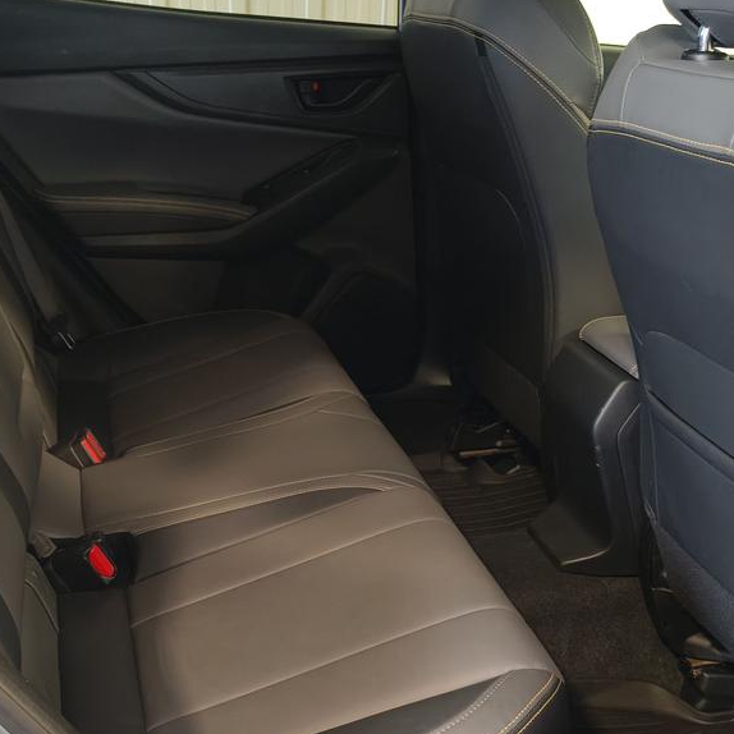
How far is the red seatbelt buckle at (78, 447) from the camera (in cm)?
156.5
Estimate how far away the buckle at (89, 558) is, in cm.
129.0
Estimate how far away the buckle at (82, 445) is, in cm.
156.5
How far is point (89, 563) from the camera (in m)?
1.272
